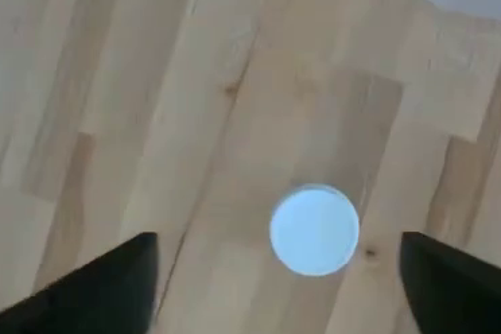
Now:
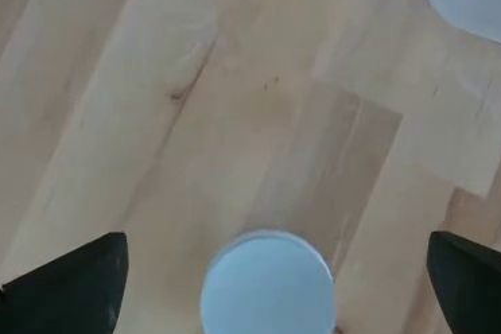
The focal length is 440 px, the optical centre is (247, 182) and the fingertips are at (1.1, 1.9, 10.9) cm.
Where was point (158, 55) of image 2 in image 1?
[211, 60]
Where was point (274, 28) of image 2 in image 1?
[298, 27]
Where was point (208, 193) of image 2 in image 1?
[263, 161]
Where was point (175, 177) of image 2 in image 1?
[237, 152]
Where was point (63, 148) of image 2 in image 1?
[151, 141]
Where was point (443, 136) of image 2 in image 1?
[439, 97]
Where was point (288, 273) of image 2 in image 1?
[328, 213]
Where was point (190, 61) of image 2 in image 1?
[236, 61]
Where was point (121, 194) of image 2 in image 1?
[198, 170]
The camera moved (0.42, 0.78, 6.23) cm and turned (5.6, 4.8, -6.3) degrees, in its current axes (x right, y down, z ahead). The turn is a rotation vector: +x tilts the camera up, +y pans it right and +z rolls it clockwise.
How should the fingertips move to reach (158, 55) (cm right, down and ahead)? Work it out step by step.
Same point in image 1: (211, 60)
Lens distortion: small
Corrected for the turn = (211, 60) rotated by (-5.6, -4.8, 6.3) degrees = (186, 99)
Parallax in y = 99 - 55 = 44 px
Pixels from centre = 99 - 182 = -83 px
Depth = (focal length * move down - pixels from centre * move ahead) / parallax = (440 * 0.78 - (-83) * 6.23) / 44 = (343.2 - (-517.09)) / 44 = 860.29 / 44 = 19.6 cm
Right of the camera = (x - centre x) * depth / focal length = (158 - 247) * 19.6 / 440 = -4.0 cm
Down from the camera = (y - centre y) * depth / focal length = (55 - 182) * 19.6 / 440 = -5.7 cm
Offset = (right, down, depth) - fingertips = (-4.0, -5.7, 19.6) - (1.1, 1.9, 10.9) = (-5.1, -7.6, 8.7) cm
Would the fingertips close on that exact spot? no
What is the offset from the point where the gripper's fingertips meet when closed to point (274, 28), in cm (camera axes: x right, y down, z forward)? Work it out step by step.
Same point in image 1: (298, 27)
Lens distortion: small
Corrected for the turn = (298, 27) rotated by (-5.6, -4.8, 6.3) degrees = (274, 79)
Parallax in y = 79 - 28 = 51 px
Pixels from centre = 79 - 182 = -103 px
Depth = (focal length * move down - pixels from centre * move ahead) / parallax = (440 * 0.78 - (-103) * 6.23) / 51 = (343.2 - (-641.69)) / 51 = 984.89 / 51 = 19.3 cm
Right of the camera = (x - centre x) * depth / focal length = (274 - 247) * 19.3 / 440 = 1.2 cm
Down from the camera = (y - centre y) * depth / focal length = (28 - 182) * 19.3 / 440 = -6.8 cm
Offset = (right, down, depth) - fingertips = (1.2, -6.8, 19.3) - (1.1, 1.9, 10.9) = (0.1, -8.7, 8.4) cm
Would the fingertips close on that exact spot? no
